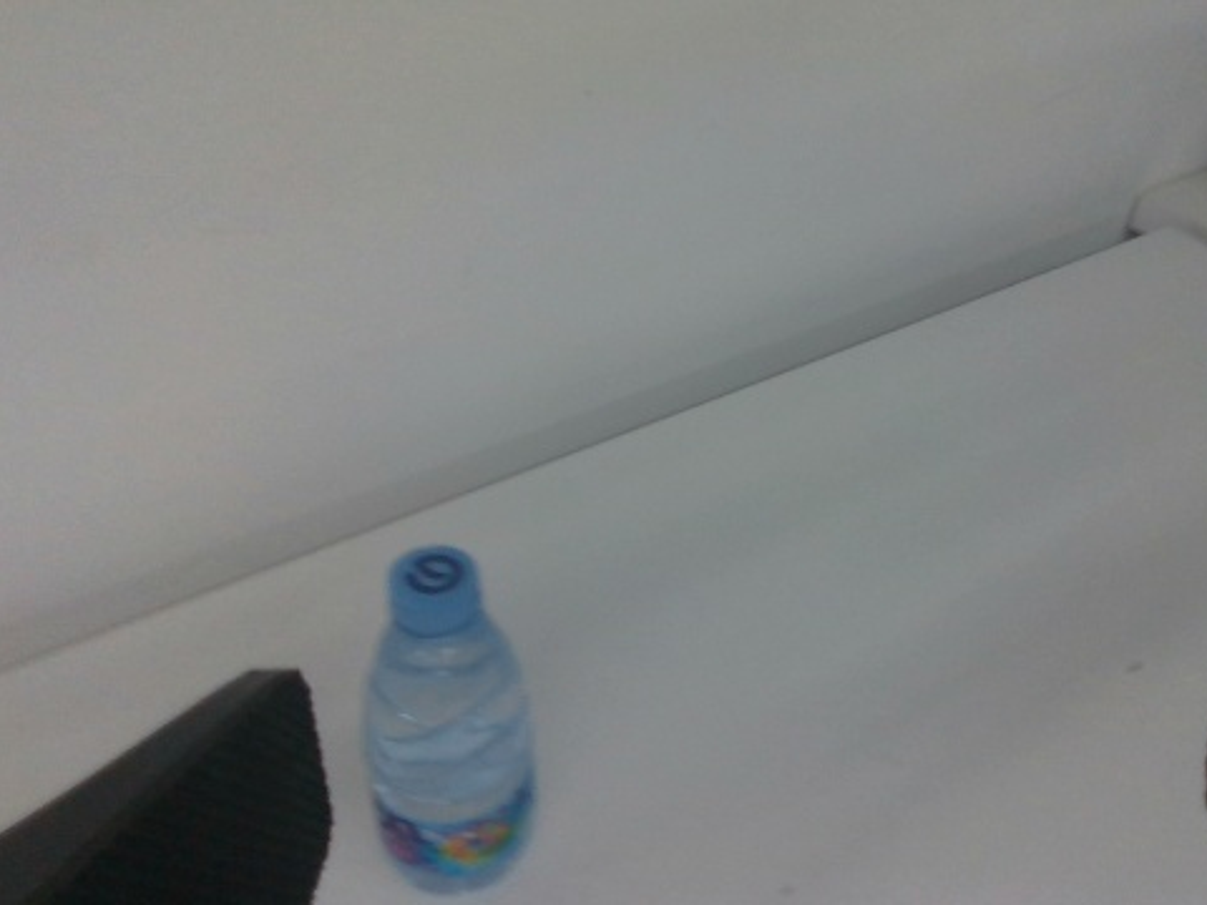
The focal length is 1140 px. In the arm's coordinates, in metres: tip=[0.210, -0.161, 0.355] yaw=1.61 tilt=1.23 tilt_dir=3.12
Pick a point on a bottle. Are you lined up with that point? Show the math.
Bottle: at (448, 732)
Spot straight below the gripper: below the picture
Error right in the picture ≈ -0.069 m
Error up in the picture ≈ 0.186 m
Picture right, in the arm's axes = (cos(yaw), sin(yaw)) = (cos(1.61), sin(1.61)) = (-0.039, 0.999)
Picture up, in the arm's axes = (-sin(yaw), cos(yaw)) = (-0.999, -0.039)
Move = error right × picture right + error up × picture up = -0.069 × (-0.039, 0.999) + 0.186 × (-0.999, -0.039) = (-0.183, -0.076) m
Target = tip + move = (0.210, -0.161) + (-0.183, -0.076) = (0.027, -0.237) m
Distance to move = √((-0.183)² + (-0.076)²) = 0.198 m
Lined up (within 0.02 m)? 0.198 ≥ 0.02, so no
